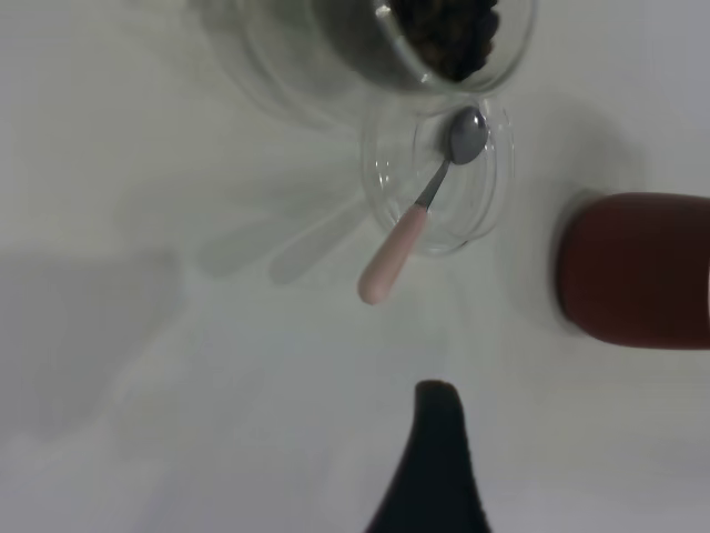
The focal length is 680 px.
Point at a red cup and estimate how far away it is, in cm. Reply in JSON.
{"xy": [635, 250], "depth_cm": 37.3}
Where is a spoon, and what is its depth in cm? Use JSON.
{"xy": [467, 132], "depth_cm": 34.6}
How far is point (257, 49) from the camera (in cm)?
26.6
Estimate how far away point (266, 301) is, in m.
0.276
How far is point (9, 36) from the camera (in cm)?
20.7
